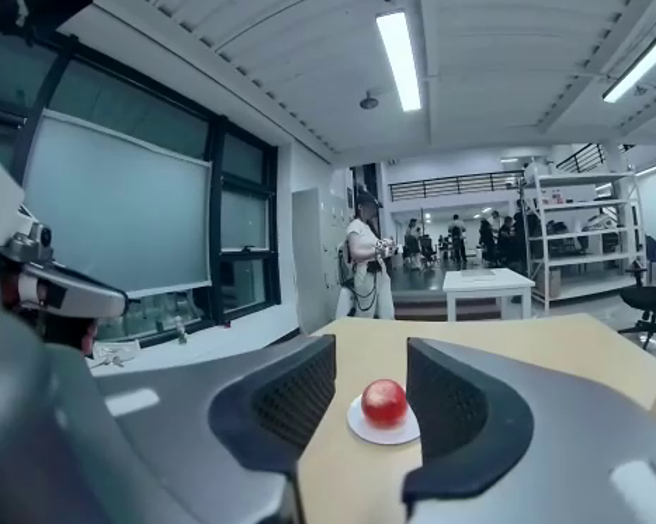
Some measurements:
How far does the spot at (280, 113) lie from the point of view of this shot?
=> That's 2235 millimeters.
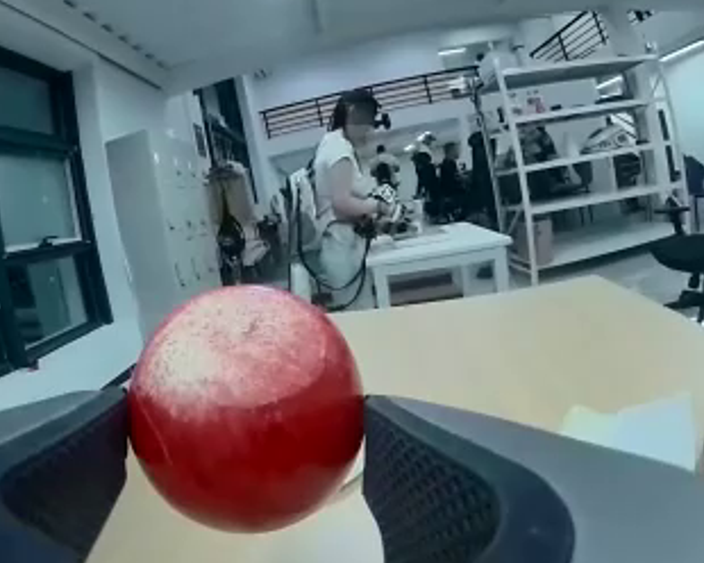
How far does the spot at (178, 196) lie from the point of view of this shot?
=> That's 2360 millimeters.
